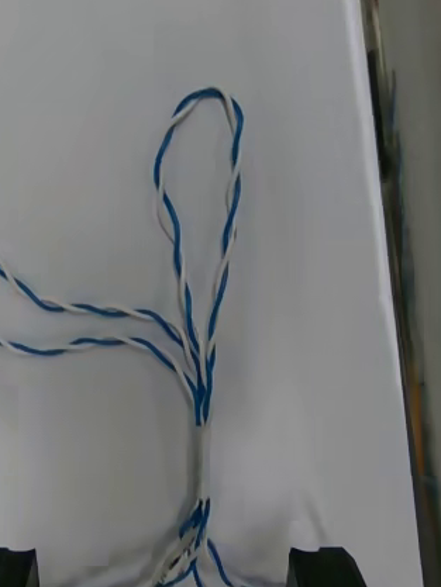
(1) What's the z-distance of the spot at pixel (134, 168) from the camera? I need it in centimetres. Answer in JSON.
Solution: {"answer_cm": 12.1}
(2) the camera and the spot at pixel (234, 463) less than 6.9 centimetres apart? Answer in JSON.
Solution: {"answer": false}
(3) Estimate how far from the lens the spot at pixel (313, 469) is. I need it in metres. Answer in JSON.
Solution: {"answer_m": 0.138}
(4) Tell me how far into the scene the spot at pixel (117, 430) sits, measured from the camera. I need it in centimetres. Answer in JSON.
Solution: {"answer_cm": 13.3}
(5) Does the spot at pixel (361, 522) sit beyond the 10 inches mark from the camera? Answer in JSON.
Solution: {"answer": false}
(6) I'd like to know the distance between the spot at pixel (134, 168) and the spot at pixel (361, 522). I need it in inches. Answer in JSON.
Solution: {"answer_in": 4.0}
